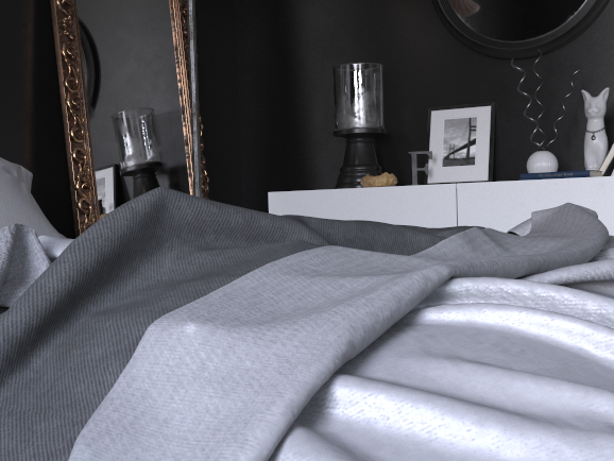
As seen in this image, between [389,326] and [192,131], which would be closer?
[389,326]

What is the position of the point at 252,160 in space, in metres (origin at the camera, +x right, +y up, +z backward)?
(-0.31, 0.39, -5.27)

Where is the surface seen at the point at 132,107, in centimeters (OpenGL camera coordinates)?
(-79, 56, -425)

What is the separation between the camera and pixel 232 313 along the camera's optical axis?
93cm

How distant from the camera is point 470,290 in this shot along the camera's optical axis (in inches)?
41.1

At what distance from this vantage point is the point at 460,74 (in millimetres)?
4706

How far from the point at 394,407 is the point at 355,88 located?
3.95 meters

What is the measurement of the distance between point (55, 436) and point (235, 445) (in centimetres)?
21

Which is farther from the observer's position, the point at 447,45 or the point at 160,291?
the point at 447,45

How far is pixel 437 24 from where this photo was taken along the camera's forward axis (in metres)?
4.75

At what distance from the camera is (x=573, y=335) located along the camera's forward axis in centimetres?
93

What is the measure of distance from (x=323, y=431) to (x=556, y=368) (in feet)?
0.76

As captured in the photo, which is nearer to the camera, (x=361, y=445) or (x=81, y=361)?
(x=361, y=445)

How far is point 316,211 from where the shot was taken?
436 centimetres

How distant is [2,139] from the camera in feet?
12.1

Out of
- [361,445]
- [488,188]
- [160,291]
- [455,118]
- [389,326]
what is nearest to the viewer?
[361,445]

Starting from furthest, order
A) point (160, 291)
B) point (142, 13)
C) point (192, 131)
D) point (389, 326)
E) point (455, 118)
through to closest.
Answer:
1. point (455, 118)
2. point (142, 13)
3. point (192, 131)
4. point (160, 291)
5. point (389, 326)

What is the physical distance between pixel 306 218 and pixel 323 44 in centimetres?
379

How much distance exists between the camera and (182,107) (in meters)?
4.61

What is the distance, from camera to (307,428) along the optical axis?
78cm

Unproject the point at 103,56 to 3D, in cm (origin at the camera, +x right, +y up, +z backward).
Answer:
(-89, 76, -411)

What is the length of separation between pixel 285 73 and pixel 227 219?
4.02 metres

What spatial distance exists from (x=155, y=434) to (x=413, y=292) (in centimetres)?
32
